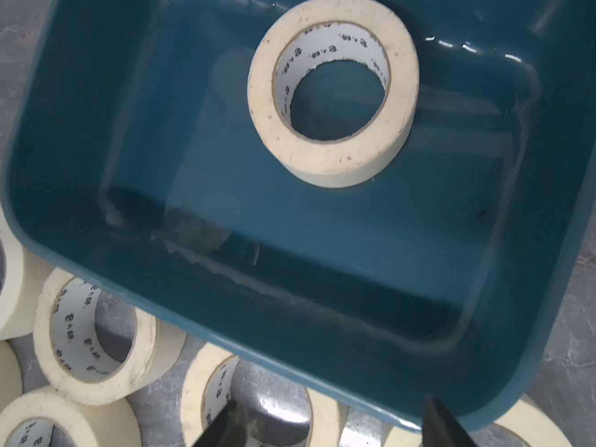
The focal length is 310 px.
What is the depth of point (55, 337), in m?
0.248
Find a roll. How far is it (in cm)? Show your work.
Position in the image: (336, 27)
Edges: (248, 76), (415, 103)
Size in pixels = sqrt((415 - 248)^2 + (103 - 76)^2) = 169 px
Real size ≈ 11.5 cm
Depth = focal length * real size / size in pixels = 310 * 11.5 / 169 = 21.1 cm
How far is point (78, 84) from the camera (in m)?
0.238
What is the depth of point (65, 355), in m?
0.249
